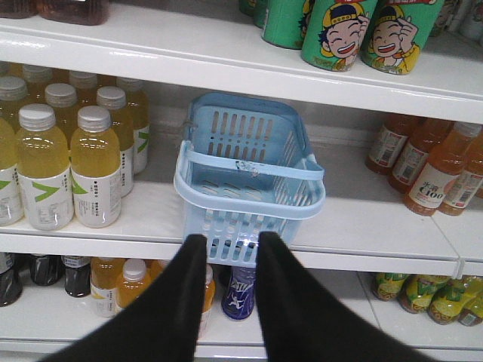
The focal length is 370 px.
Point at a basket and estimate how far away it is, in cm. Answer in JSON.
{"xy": [241, 222], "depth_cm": 48.5}
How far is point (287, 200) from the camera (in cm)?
60.4
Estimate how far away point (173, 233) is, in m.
0.586
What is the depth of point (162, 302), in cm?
7.7
